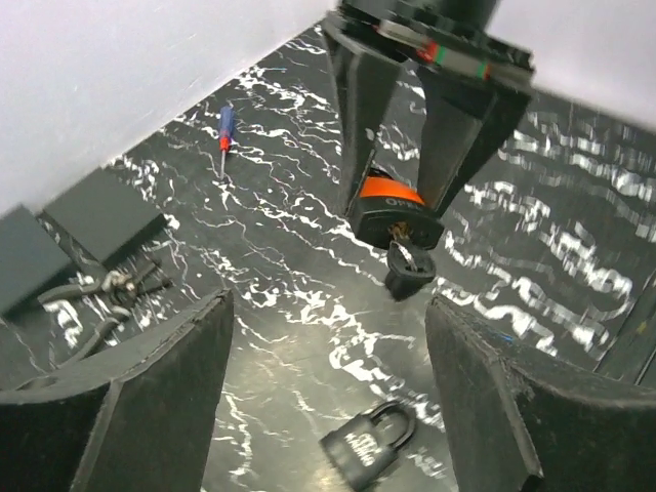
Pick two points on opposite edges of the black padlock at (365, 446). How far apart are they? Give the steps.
Physical size: about 9.0 cm
Edges: (336, 468), (412, 413)
Size in pixels = sqrt((412 - 336)^2 + (468 - 413)^2) = 94 px
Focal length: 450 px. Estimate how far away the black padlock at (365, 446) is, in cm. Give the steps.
Depth = focal length * physical size / size in pixels = 450 * 9.0 / 94 = 43.1 cm
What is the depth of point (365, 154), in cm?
21.7
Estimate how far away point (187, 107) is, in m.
0.759
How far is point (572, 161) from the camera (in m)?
0.595
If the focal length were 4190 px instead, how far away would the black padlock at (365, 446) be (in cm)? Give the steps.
Depth = focal length * physical size / size in pixels = 4190 * 9.0 / 94 = 401.2 cm
